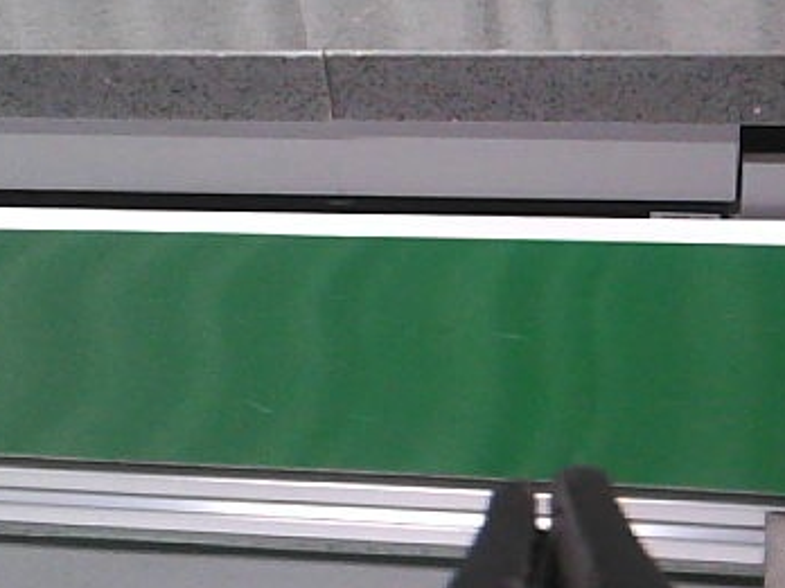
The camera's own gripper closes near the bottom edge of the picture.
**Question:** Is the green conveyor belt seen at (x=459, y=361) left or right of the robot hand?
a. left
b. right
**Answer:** a.

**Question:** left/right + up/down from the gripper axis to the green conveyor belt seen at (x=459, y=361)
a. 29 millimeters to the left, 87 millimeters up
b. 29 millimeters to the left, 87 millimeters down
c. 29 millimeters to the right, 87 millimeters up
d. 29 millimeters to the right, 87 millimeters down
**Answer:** b.

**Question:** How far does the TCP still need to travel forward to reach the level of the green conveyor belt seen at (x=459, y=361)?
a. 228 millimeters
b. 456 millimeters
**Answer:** a.

